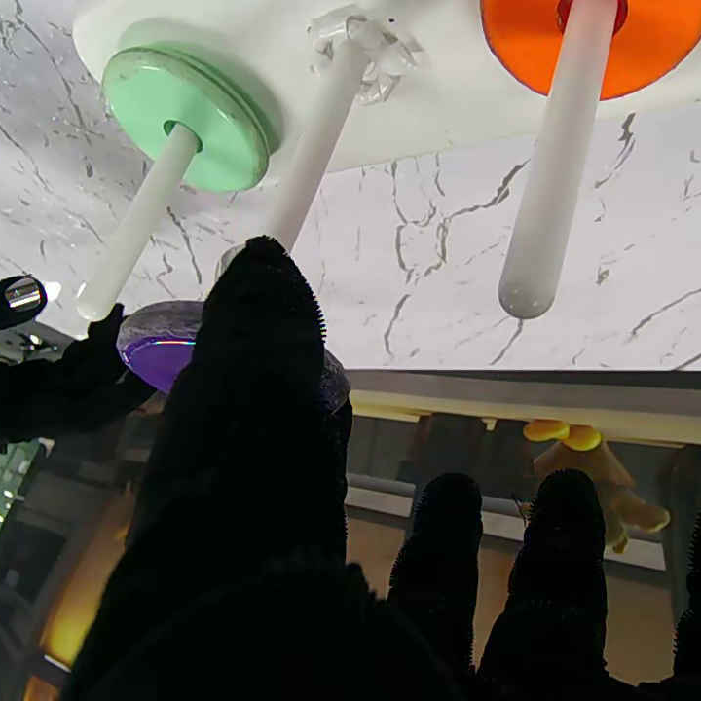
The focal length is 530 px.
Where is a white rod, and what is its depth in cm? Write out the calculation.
Location: (140, 222)
Opposite edges: (86, 319), (191, 131)
Apparent span = √((191 − 86)² + (319 − 131)²) = 215 px
True span ≈ 7.5 cm
Distance = focal length × true span / apparent span = 530 × 7.5 / 215 = 18.5 cm
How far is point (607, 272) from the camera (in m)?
0.280
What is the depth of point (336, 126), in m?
0.151
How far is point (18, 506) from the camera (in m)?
1.211
